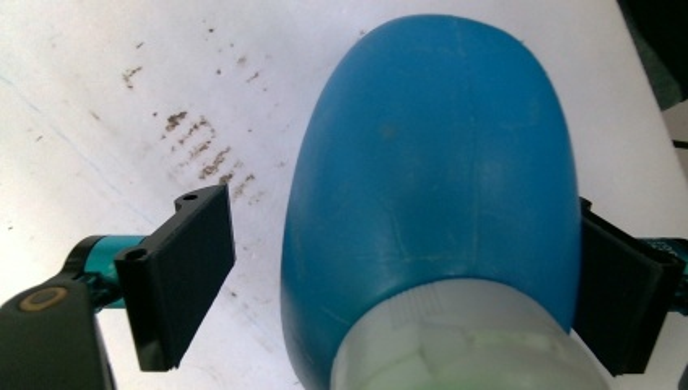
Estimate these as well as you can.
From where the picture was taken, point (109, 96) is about 20 centimeters away.
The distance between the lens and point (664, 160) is 22 centimeters.
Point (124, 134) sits 21 centimeters from the camera.
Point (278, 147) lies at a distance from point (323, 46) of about 6 centimeters.
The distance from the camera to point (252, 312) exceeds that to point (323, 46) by 6 centimeters.
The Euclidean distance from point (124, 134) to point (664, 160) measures 34 centimeters.
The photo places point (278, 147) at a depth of 21 centimeters.
